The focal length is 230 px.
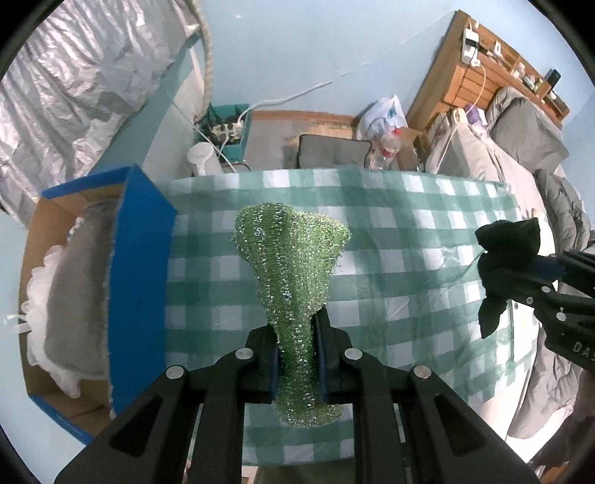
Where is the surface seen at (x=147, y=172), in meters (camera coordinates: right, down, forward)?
(-0.535, -0.281, 0.660)

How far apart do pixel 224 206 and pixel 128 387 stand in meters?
0.239

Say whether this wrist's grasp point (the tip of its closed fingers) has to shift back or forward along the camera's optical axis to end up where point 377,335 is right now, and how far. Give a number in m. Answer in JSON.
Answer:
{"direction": "forward", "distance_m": 0.113}

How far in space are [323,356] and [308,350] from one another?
0.010 metres

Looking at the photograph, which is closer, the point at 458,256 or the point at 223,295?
the point at 223,295

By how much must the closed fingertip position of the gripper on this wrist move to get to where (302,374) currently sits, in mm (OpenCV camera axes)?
(3, 16, -46)

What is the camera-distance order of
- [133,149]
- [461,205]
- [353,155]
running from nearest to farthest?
[461,205]
[133,149]
[353,155]

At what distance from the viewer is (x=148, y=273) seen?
207 mm

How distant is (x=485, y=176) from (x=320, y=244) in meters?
0.973

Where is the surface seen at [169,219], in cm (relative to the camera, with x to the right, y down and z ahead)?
(-16.2, -4.0, 25.8)

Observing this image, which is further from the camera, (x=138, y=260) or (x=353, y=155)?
(x=353, y=155)

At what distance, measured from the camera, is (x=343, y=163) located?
85.0cm

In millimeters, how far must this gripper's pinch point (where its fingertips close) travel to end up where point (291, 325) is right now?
43

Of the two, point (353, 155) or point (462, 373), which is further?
point (353, 155)

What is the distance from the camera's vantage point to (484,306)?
11.8 cm

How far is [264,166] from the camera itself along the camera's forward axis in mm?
1129

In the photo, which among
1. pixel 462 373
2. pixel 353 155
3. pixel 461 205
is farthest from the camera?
pixel 353 155

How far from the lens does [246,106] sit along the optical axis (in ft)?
3.632

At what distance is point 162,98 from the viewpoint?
63.2cm

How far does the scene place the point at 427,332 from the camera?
245 mm

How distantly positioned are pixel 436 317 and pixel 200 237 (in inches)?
12.70

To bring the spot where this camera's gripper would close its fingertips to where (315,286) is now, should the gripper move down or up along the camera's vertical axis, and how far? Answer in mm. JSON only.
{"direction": "up", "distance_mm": 19}

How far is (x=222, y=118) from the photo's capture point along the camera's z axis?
1.113 meters

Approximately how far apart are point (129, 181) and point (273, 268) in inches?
7.07

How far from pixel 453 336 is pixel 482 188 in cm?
28.2

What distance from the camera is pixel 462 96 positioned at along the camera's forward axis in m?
0.671

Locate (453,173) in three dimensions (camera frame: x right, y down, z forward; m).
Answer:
(0.692, -0.338, 0.785)
